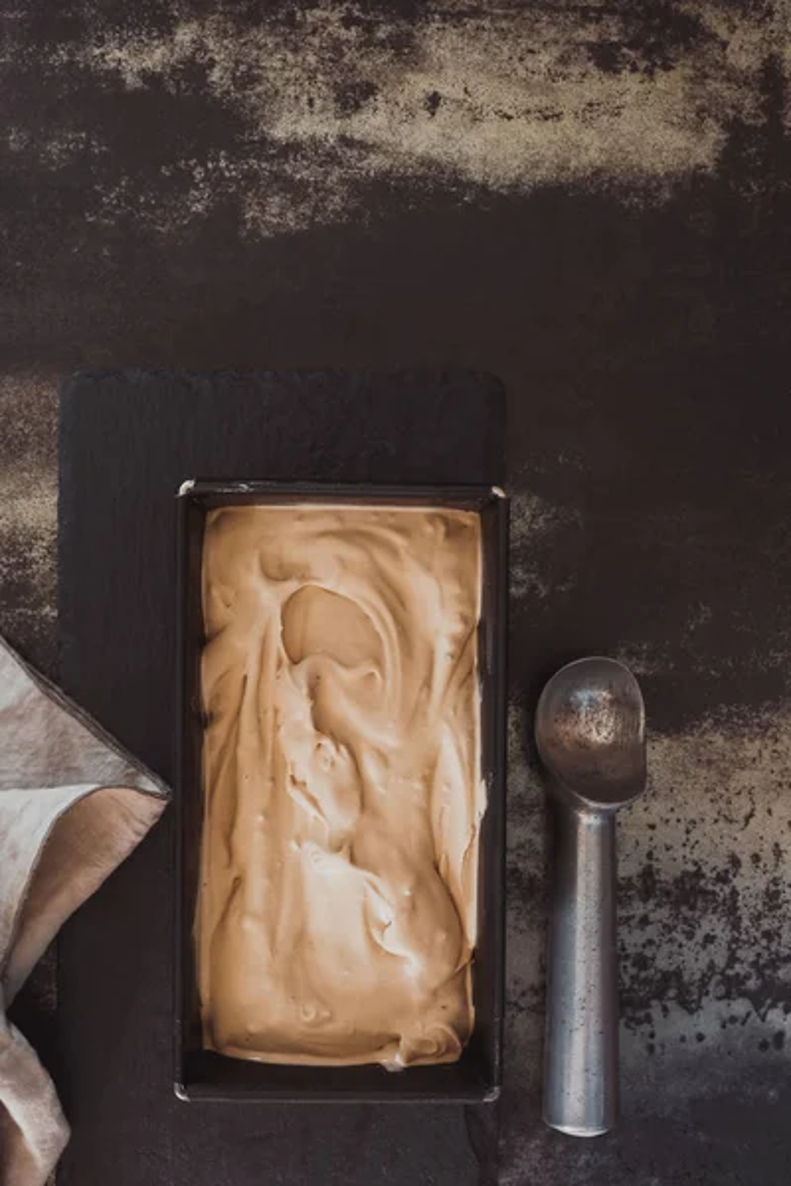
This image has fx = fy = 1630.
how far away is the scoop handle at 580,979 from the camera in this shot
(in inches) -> The scoop handle at 580,979 is at a depth of 25.8 in.
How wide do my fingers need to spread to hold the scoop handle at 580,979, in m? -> The width of the scoop handle at 580,979 is 0.027 m.
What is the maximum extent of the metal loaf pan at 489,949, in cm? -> Along its longest axis, the metal loaf pan at 489,949 measures 22.0 cm.
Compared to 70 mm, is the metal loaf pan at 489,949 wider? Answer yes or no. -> yes
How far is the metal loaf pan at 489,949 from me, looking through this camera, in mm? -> The range from the camera to the metal loaf pan at 489,949 is 591 mm.
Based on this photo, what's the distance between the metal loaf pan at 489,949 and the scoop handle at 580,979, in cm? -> The distance of the metal loaf pan at 489,949 from the scoop handle at 580,979 is about 8.0 cm.
